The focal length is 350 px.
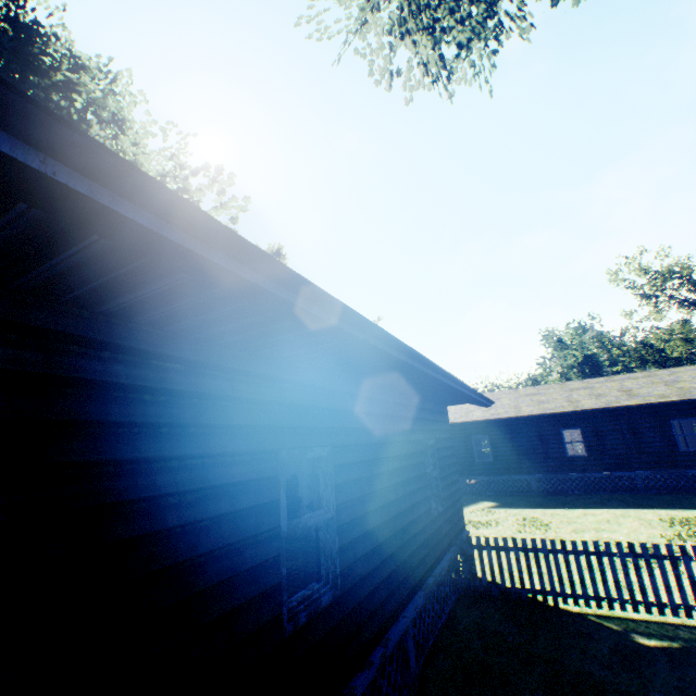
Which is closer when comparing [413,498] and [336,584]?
[336,584]

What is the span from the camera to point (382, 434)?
19.3 feet

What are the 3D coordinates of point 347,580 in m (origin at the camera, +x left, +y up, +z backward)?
(0.01, -2.75, -4.12)

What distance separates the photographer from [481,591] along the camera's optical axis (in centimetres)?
825

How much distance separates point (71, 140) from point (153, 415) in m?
1.86

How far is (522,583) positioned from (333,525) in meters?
6.06

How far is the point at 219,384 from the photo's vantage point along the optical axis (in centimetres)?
299

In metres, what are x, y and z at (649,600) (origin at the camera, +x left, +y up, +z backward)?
(-5.72, -4.79, -6.60)

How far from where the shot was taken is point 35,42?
399 inches

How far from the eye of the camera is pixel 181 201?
1.30m

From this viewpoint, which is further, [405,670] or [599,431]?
[599,431]

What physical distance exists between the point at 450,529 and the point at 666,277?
38.8 meters

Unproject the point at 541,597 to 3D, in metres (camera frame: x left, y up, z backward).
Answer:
(-4.27, -5.52, -7.69)

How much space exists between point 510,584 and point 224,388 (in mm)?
8143

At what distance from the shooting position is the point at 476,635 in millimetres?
6426

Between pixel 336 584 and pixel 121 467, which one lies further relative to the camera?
pixel 336 584

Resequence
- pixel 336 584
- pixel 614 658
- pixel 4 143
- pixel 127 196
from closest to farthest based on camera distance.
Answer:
pixel 4 143 → pixel 127 196 → pixel 336 584 → pixel 614 658

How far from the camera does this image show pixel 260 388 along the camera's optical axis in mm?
3436

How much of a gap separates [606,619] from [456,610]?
9.06ft

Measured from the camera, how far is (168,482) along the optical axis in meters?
2.42

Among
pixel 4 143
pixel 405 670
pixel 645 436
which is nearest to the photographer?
pixel 4 143

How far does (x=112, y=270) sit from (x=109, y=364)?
76cm

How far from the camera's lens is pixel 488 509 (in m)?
17.2
